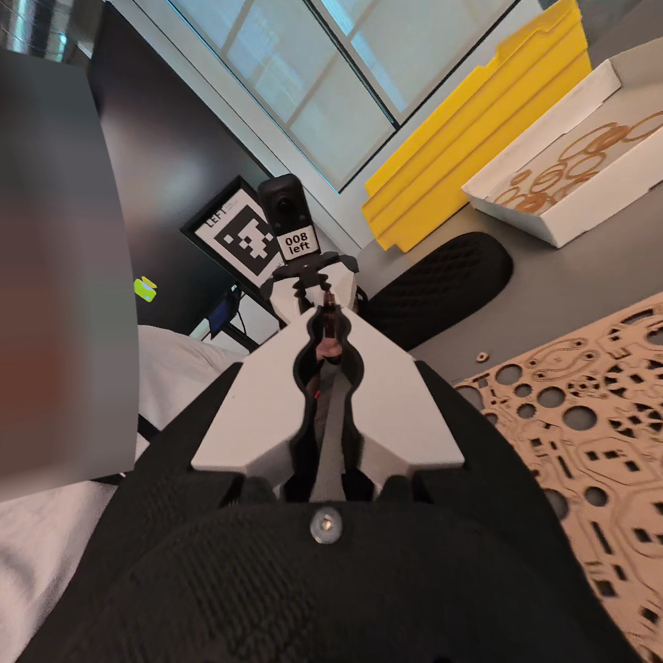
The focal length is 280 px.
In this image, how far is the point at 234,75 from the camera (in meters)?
2.337

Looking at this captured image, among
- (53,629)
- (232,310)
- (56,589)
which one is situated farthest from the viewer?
(232,310)

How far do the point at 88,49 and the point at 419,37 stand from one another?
2374 mm

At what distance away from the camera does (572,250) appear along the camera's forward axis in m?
0.205

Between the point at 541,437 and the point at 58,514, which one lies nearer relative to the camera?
the point at 541,437

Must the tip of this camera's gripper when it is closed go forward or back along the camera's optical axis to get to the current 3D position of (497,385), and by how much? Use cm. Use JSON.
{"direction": "forward", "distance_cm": 2.2}

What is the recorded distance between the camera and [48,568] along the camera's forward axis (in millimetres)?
210

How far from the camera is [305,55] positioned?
2203 millimetres

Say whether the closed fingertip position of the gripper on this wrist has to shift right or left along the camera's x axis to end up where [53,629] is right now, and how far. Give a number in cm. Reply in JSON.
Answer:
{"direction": "left", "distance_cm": 4.1}

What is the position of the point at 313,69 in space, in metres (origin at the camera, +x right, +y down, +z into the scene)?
(-0.146, -2.113, 2.241)

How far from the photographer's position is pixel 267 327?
2.649m

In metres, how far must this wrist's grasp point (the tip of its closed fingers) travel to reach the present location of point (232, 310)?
1.641

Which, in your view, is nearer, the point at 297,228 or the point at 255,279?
the point at 297,228

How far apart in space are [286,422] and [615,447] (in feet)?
0.462

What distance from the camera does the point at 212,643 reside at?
38 mm

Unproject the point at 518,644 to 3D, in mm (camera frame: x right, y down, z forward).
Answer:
(26, 43, 38)

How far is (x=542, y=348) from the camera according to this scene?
6.69 inches

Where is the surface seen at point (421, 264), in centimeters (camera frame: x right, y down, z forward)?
(10.8, -8.0, 33.1)

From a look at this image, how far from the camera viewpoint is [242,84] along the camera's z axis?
7.588ft

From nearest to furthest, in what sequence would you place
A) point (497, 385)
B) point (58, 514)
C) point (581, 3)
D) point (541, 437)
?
point (541, 437)
point (497, 385)
point (58, 514)
point (581, 3)

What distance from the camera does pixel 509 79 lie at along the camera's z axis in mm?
308

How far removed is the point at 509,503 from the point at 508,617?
21 millimetres

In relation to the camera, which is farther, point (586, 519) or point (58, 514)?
point (58, 514)

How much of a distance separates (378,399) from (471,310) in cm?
19.4

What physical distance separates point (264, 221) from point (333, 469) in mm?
774

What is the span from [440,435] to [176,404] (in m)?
0.341

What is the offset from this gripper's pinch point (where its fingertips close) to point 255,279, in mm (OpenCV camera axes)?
(-219, -138, 655)
